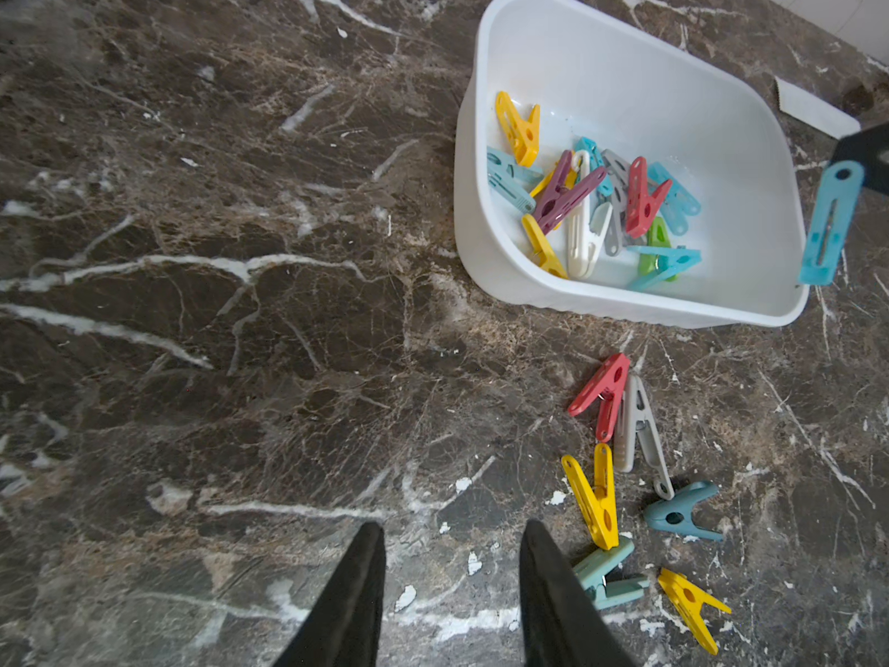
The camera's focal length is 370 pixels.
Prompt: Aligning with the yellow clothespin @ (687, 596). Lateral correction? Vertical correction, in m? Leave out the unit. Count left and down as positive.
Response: [-0.152, +0.161]

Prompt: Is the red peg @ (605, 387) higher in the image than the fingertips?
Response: yes

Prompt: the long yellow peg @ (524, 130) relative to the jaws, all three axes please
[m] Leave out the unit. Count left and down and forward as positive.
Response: [-0.047, -0.088, +0.204]

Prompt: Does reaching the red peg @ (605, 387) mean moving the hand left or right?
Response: right

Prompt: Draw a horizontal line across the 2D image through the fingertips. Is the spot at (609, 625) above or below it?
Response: below

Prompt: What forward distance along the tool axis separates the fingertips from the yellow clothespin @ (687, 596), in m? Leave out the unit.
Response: 0.080

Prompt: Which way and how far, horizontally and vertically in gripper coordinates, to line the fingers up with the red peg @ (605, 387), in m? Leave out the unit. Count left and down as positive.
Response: [-0.100, +0.049]

